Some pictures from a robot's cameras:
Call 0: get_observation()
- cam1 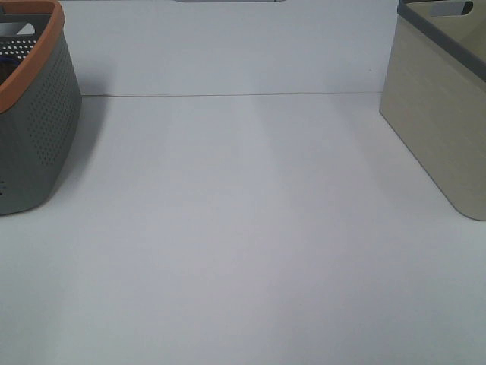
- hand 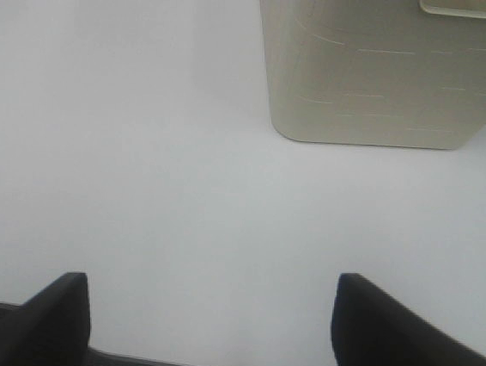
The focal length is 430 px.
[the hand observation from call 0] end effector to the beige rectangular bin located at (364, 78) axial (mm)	280
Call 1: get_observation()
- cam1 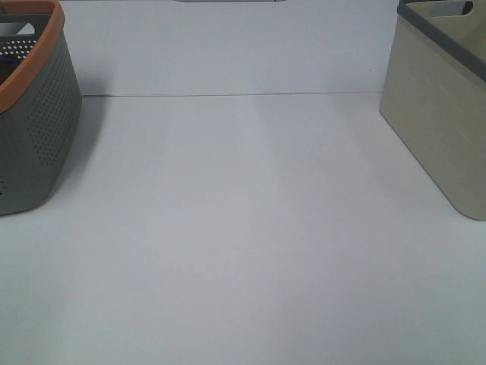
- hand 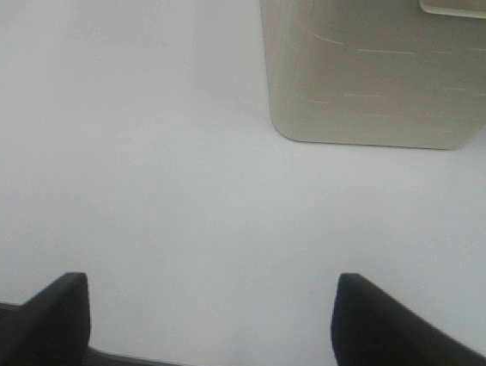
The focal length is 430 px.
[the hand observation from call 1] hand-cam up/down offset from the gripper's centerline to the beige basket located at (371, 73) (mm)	up 35
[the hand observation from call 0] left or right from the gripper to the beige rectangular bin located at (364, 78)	right
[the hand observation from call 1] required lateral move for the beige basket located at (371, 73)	right
